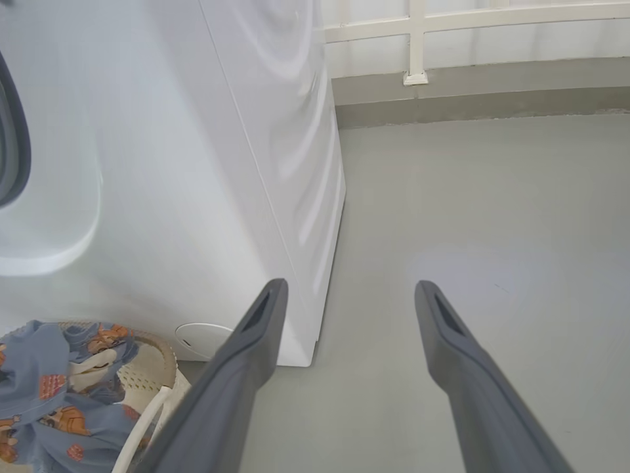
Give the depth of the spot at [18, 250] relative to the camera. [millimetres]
354 mm
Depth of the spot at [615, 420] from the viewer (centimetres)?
31.1 cm
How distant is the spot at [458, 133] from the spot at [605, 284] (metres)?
0.514 m
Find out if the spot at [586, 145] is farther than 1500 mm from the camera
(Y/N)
N
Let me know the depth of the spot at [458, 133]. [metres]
0.814 m
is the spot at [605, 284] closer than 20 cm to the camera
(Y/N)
N
